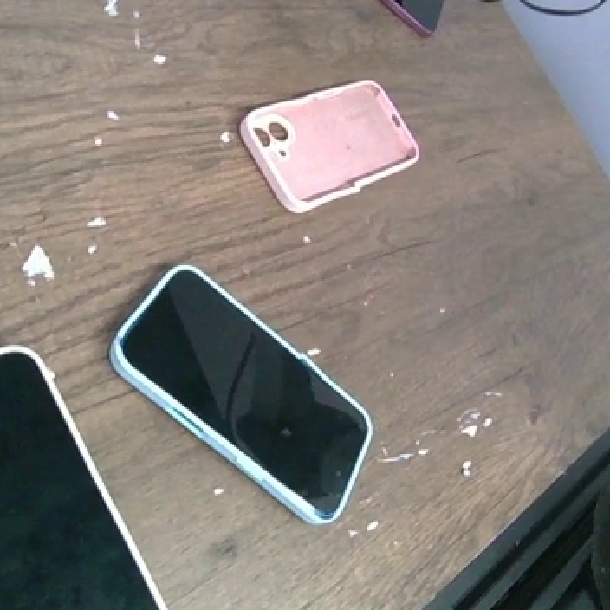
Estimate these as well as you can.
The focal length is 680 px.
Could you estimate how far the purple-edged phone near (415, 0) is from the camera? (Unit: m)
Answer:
0.636m
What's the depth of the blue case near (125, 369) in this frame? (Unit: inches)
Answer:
13.2in
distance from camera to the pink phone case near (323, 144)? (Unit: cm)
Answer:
49.1cm
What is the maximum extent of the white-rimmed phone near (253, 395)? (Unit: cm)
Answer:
15.0cm
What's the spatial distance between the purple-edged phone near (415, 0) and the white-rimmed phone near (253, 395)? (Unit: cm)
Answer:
44.5cm
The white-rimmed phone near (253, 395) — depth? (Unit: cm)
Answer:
36.6cm
